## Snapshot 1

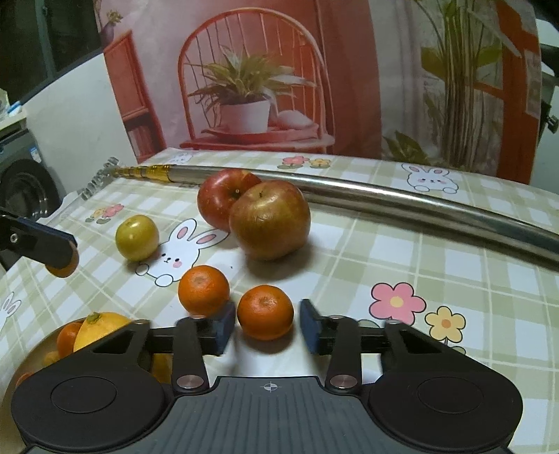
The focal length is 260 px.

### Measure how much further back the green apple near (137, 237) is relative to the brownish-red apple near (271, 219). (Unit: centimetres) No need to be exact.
The front-to-back separation from the brownish-red apple near (271, 219) back to the green apple near (137, 237) is 4 centimeters.

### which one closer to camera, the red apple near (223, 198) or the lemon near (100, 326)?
Between the red apple near (223, 198) and the lemon near (100, 326), the one closer to the camera is the lemon.

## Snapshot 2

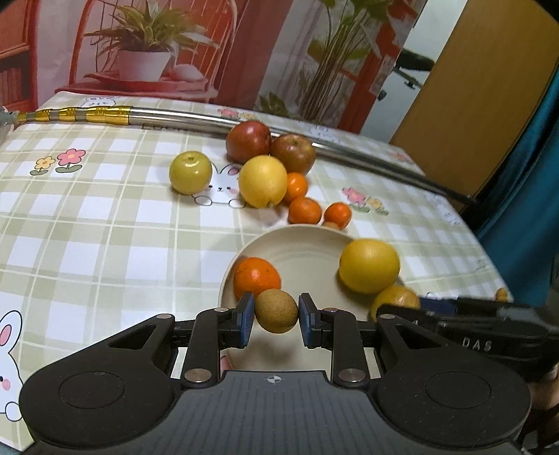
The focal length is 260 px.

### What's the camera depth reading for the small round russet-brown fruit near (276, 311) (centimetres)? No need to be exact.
Looking through the camera, the small round russet-brown fruit near (276, 311) is about 13 centimeters away.

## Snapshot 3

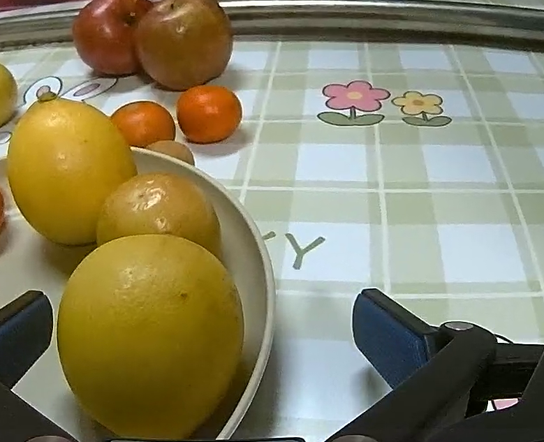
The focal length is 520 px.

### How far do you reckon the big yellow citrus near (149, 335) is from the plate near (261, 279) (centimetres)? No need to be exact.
The distance from the big yellow citrus near (149, 335) to the plate near (261, 279) is 6 centimeters.

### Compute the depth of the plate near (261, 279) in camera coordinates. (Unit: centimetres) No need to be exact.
The range from the camera to the plate near (261, 279) is 17 centimeters.

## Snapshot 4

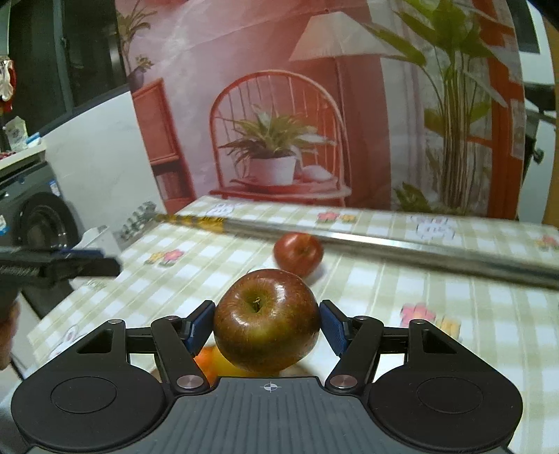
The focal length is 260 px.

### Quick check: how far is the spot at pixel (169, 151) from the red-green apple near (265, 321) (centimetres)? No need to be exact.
The distance from the spot at pixel (169, 151) to the red-green apple near (265, 321) is 90 centimeters.

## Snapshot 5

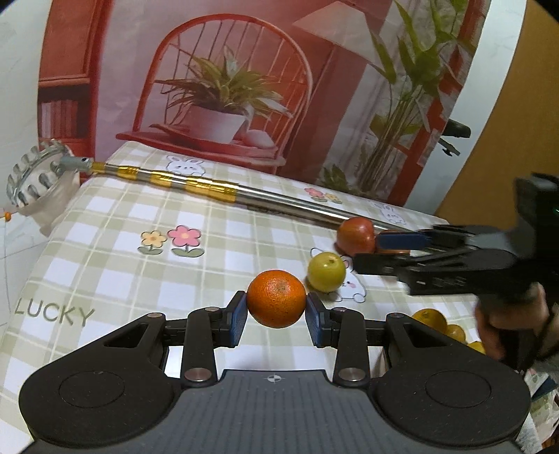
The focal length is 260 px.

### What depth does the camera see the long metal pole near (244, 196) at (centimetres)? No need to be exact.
The camera's distance to the long metal pole near (244, 196) comes out to 38 centimeters.

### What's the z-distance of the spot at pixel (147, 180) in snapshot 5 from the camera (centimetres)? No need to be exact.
The depth of the spot at pixel (147, 180) in snapshot 5 is 35 centimeters.

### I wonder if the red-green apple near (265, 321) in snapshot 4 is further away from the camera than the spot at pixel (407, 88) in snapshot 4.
nope

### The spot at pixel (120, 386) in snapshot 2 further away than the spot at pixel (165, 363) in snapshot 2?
nope

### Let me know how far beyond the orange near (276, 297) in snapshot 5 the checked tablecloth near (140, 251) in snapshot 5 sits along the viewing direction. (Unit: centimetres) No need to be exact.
The depth of the checked tablecloth near (140, 251) in snapshot 5 exceeds that of the orange near (276, 297) in snapshot 5 by 13 centimeters.

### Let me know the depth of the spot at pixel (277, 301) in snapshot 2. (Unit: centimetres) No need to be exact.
The z-distance from the camera to the spot at pixel (277, 301) in snapshot 2 is 13 centimeters.

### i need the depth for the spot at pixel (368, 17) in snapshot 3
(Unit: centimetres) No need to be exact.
Seen from the camera, the spot at pixel (368, 17) in snapshot 3 lies at a depth of 37 centimeters.

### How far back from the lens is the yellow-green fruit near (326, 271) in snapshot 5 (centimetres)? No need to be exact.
Measured from the camera, the yellow-green fruit near (326, 271) in snapshot 5 is 28 centimeters away.

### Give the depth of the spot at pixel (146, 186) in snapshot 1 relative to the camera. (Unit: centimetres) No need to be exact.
The camera sees the spot at pixel (146, 186) in snapshot 1 at a depth of 41 centimeters.

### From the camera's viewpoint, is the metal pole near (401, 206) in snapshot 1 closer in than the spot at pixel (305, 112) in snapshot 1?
yep

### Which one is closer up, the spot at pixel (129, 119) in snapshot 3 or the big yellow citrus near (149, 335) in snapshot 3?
Of the spot at pixel (129, 119) in snapshot 3 and the big yellow citrus near (149, 335) in snapshot 3, nearest the camera position is the big yellow citrus near (149, 335) in snapshot 3.

